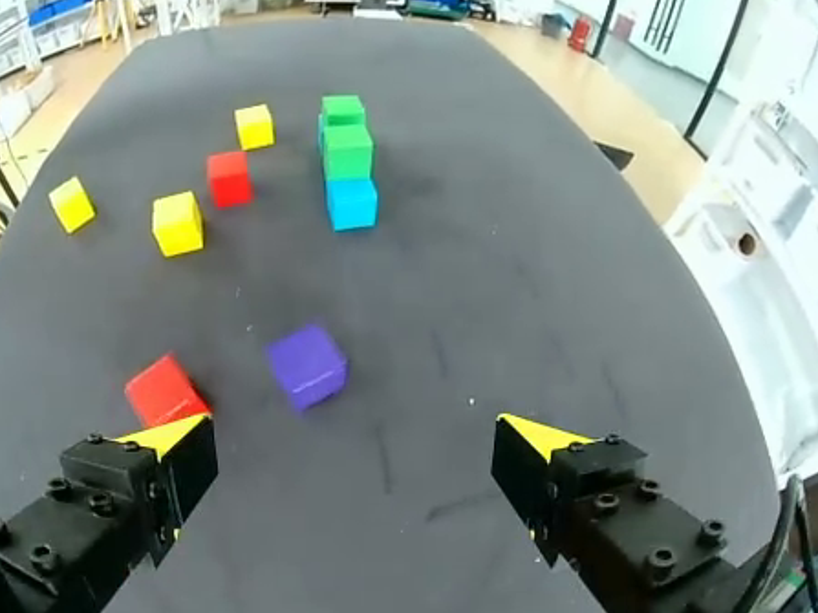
Scanning the picture right to left like Arabic text, which would you reach first, the purple cube @ (x=310, y=366) or the yellow cube @ (x=176, y=215)?
the purple cube
Which side of the frame, left or right, holds the yellow cube @ (x=176, y=215)?
left
Treating the picture as a map oriented with south at the top, which is further south: the purple cube @ (x=310, y=366) or the red cube @ (x=229, y=174)?
the red cube
